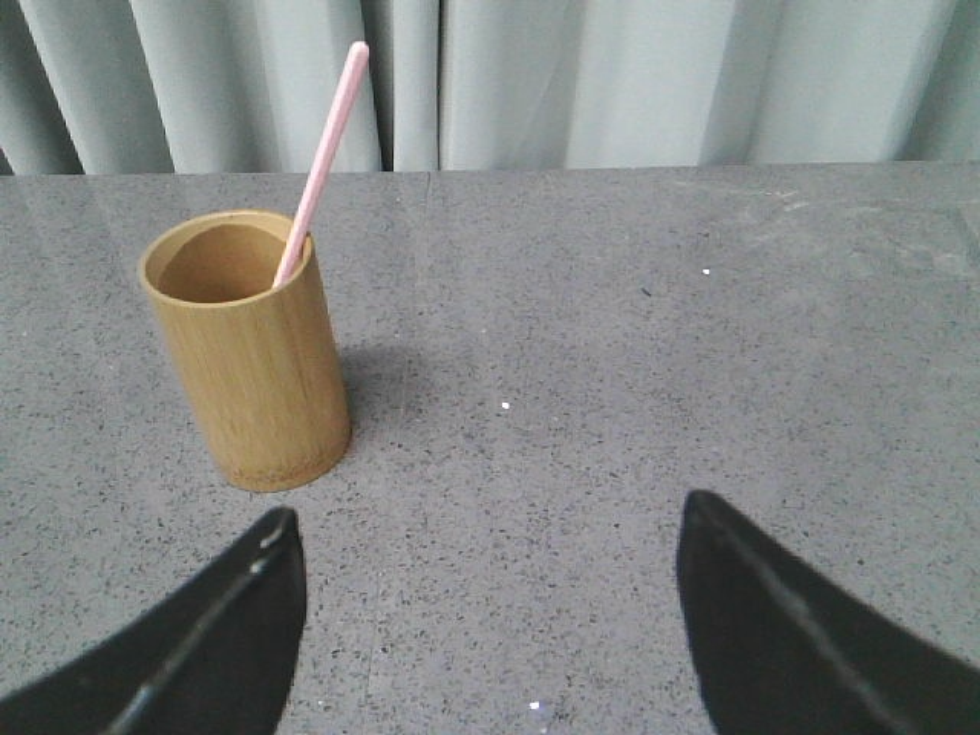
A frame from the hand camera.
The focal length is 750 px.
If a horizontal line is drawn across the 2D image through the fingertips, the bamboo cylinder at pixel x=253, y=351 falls above it.
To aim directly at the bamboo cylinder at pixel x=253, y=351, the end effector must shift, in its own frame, down.
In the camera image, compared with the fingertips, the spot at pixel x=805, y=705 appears lower.
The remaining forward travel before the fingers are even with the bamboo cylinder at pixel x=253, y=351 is 22 centimetres.
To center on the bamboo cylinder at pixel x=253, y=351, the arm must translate left.
